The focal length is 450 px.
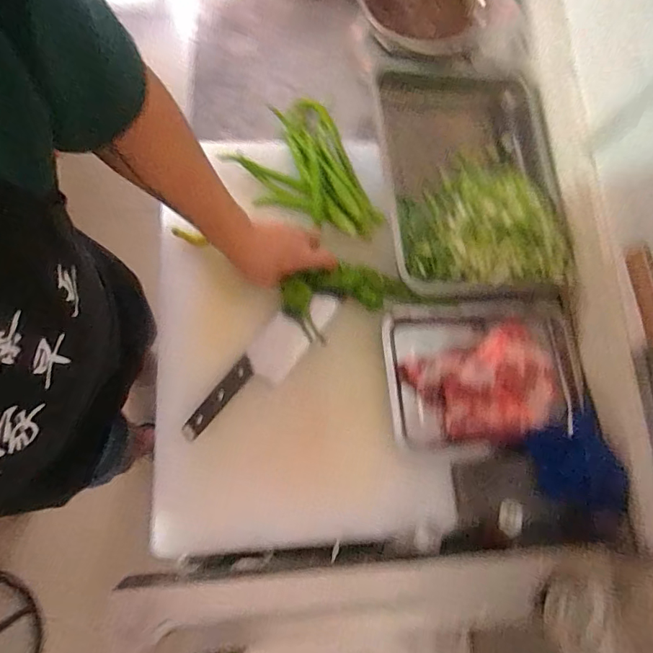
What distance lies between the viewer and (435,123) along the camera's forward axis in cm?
76.9

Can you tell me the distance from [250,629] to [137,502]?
102.4cm

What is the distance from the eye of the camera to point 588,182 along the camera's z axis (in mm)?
666

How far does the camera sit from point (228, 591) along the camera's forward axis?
513 millimetres

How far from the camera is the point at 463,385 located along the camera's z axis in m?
0.598

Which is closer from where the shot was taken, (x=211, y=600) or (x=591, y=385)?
(x=211, y=600)

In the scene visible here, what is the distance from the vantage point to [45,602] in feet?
4.065

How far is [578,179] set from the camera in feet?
2.244

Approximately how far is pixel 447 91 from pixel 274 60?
0.304 m

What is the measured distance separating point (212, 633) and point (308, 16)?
0.990 meters

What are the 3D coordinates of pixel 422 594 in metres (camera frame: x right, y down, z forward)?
(0.117, 0.325, 0.544)

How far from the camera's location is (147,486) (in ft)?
4.615

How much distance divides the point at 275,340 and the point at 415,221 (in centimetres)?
29.5

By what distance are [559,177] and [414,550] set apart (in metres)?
0.600

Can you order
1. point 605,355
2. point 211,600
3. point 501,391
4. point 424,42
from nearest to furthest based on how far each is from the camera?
point 211,600
point 501,391
point 605,355
point 424,42

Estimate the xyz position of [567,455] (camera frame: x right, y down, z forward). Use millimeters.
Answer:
(338, 181, 630)

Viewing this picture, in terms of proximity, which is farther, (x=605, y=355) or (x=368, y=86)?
(x=368, y=86)

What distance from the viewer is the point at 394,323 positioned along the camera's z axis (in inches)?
25.39

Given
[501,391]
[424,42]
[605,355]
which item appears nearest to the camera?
[501,391]

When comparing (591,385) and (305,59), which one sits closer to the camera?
(591,385)

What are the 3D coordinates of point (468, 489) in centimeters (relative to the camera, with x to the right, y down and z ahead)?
(20.7, 23.7, 65.2)

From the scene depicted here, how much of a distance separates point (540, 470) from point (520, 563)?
0.134 m

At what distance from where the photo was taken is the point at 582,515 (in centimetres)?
58.6
